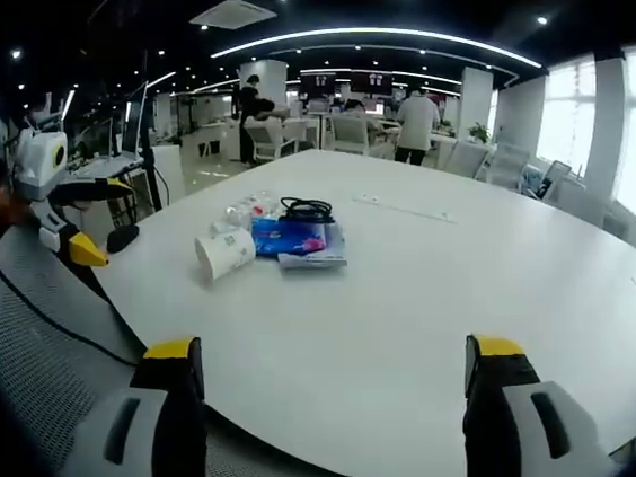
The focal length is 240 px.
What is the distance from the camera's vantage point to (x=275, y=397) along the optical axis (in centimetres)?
19.4

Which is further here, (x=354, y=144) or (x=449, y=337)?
(x=354, y=144)

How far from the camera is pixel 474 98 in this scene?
12.715ft

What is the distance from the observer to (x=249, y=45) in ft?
12.468

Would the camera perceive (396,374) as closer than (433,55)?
Yes

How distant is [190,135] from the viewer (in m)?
4.758

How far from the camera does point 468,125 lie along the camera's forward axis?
4217 millimetres

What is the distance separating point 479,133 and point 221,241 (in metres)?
3.765

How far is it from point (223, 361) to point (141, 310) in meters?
0.166

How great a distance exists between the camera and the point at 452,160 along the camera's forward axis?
4.547 feet

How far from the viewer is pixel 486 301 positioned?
29.6 centimetres

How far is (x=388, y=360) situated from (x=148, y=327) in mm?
311

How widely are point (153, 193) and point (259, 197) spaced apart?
0.615 metres

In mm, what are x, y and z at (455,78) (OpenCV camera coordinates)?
(3423, -4115, 4297)

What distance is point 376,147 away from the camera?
246.2cm

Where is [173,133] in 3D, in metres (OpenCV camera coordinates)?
(-3.690, -2.611, 4.769)

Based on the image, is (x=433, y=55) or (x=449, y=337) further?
(x=433, y=55)

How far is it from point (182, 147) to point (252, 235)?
579.5 centimetres

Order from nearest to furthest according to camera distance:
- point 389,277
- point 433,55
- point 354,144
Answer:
point 389,277 < point 354,144 < point 433,55

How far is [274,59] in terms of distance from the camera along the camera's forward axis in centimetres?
488.1

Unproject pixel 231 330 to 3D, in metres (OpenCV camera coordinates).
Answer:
(-0.107, 0.113, 0.264)

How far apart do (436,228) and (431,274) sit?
0.188 m

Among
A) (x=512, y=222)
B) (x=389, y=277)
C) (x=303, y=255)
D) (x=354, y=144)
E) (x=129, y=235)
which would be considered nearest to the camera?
(x=389, y=277)
